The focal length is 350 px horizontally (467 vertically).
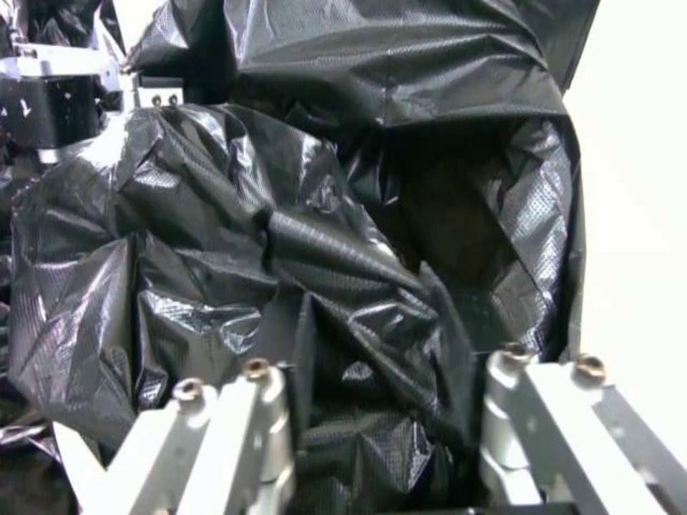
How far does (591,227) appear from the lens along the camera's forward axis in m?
0.369

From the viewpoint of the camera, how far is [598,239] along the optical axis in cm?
37.1

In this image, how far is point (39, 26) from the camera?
0.581 meters

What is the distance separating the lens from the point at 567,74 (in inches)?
12.55
